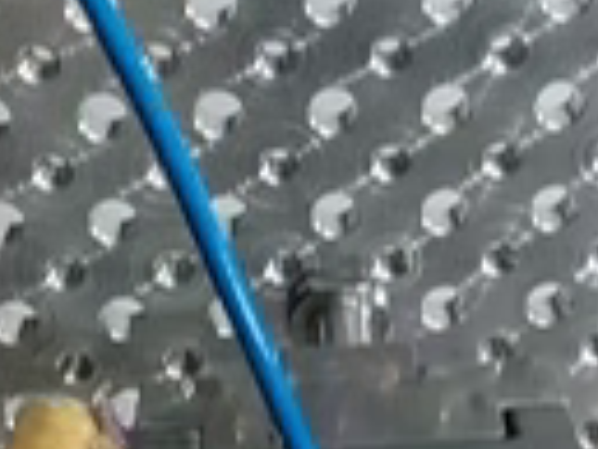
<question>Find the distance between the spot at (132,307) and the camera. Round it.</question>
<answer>26 cm</answer>
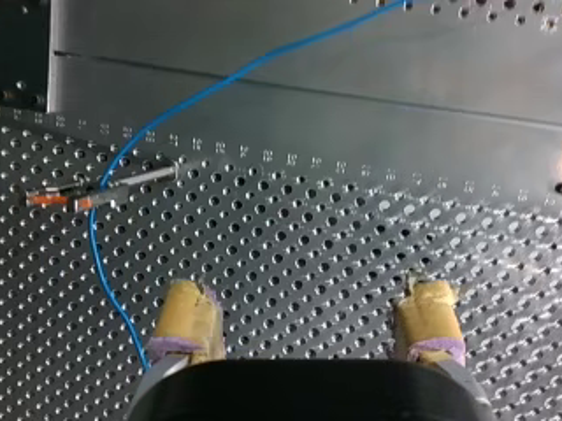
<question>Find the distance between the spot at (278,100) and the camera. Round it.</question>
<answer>42 cm</answer>
